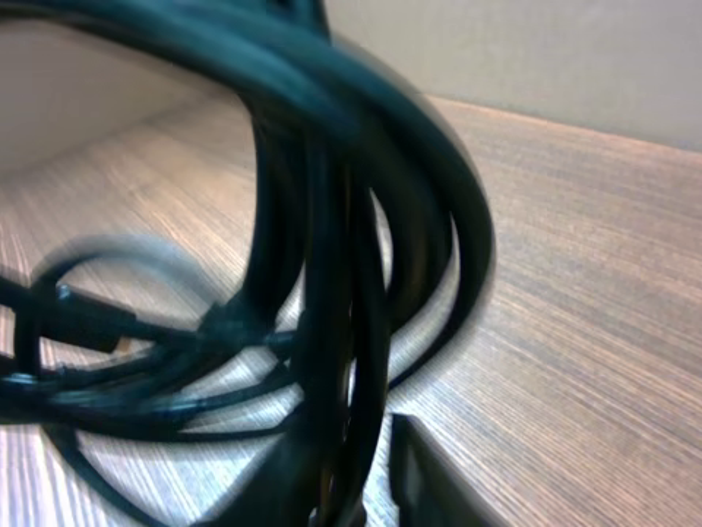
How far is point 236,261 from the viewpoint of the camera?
406 millimetres

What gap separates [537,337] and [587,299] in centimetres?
4.7

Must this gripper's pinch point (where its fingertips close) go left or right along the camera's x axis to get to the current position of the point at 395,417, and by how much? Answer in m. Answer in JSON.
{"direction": "right", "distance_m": 0.023}

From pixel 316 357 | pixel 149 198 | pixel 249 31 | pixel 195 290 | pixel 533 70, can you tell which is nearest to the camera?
pixel 249 31

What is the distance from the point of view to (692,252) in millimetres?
312

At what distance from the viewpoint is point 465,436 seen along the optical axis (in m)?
0.243

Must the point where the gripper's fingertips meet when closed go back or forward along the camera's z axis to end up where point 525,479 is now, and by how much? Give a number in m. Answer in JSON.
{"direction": "forward", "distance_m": 0.125}

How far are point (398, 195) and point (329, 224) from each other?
0.54 inches

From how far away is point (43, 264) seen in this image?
46.9cm

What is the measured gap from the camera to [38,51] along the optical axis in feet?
2.142

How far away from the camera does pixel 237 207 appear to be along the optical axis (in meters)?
0.481

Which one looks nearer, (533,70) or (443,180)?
(443,180)

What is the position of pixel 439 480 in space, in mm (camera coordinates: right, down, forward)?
(12, 30, 65)

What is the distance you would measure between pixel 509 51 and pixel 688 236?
11.05 inches

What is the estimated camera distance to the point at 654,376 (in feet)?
0.813

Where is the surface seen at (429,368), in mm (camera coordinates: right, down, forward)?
(46, 62, 280)

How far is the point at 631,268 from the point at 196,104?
27.68 inches

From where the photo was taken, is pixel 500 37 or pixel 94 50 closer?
pixel 500 37

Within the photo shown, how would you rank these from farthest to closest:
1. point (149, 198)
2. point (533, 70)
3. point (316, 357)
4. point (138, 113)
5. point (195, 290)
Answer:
point (138, 113) > point (149, 198) > point (533, 70) > point (195, 290) > point (316, 357)

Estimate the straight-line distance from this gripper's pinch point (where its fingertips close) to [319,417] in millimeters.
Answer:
8

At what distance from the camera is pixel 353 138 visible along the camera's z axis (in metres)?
0.079

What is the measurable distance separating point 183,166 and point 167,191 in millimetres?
64

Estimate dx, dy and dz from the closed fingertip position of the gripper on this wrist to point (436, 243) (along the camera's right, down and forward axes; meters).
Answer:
(0.016, -0.039, -0.003)

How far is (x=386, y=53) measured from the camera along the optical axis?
25.50 inches

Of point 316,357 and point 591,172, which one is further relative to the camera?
point 591,172

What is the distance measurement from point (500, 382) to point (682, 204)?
8.60 inches

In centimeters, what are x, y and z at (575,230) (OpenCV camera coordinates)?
(16.9, -2.5, 35.3)
